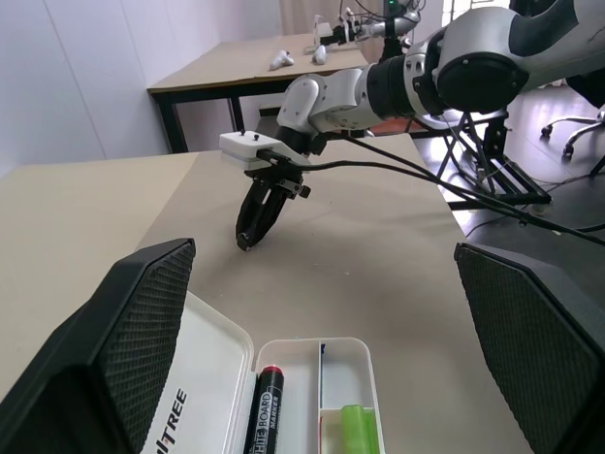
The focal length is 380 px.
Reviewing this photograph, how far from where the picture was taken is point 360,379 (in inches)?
11.01

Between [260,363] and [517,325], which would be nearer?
[517,325]

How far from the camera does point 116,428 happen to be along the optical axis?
6.3 cm

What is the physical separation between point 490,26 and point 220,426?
1.138 ft

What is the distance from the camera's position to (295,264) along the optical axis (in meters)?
0.409

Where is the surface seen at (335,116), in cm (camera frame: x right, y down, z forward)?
(3.5, -11.6, 40.7)

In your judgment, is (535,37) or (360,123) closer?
(535,37)

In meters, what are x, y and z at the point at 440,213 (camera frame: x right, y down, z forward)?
(0.164, -0.016, 0.461)

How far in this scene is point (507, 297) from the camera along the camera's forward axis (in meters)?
0.079

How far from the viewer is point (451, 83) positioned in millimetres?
316

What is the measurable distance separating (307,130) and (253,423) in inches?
11.79

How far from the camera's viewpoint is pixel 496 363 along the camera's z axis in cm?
8.3

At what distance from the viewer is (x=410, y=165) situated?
0.561 meters

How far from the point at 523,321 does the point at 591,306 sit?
1.2 centimetres

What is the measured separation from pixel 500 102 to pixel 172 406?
13.17 inches

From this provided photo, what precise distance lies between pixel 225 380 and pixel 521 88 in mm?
319

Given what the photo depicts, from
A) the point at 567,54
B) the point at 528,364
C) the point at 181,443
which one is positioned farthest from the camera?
the point at 567,54

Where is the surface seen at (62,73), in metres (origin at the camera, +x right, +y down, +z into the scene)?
(-0.563, -0.362, 0.895)

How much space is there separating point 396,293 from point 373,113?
17.9cm

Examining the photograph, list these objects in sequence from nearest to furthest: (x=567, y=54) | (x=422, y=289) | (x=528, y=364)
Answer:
(x=528, y=364) → (x=567, y=54) → (x=422, y=289)

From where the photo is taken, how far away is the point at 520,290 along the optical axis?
2.94 inches

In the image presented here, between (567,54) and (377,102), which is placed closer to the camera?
(567,54)

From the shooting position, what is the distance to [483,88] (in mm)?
312
